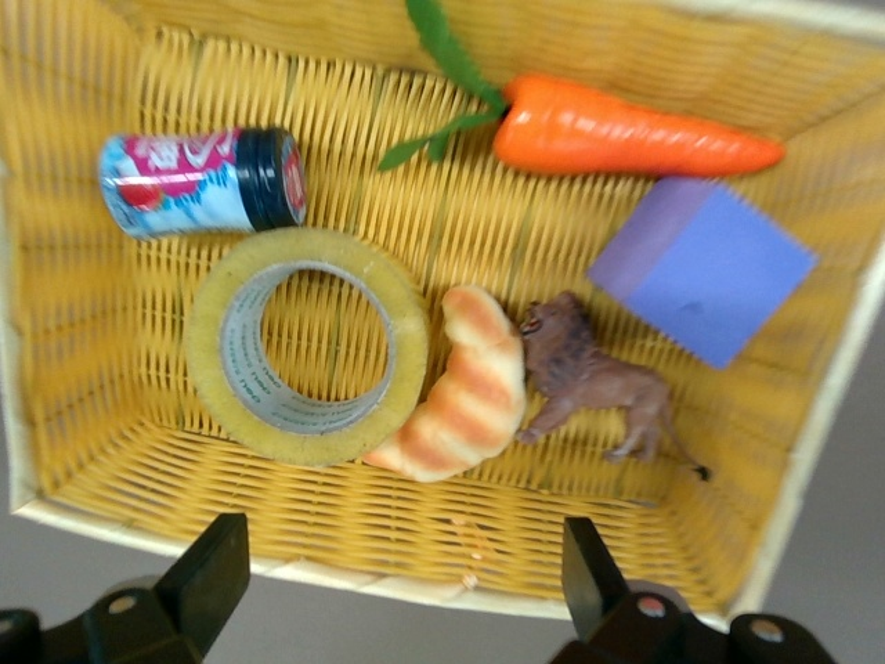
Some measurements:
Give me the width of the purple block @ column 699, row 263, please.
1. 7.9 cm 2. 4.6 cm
1
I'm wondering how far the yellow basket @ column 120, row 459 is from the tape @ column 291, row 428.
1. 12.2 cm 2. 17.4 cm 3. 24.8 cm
1
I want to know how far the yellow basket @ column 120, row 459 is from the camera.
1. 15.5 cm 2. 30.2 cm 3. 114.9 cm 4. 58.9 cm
2
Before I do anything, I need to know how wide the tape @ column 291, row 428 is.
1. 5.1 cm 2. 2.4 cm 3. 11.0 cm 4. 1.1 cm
3
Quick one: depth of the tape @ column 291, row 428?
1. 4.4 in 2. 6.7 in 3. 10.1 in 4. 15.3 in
3
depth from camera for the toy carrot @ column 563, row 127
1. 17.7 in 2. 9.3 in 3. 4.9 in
2
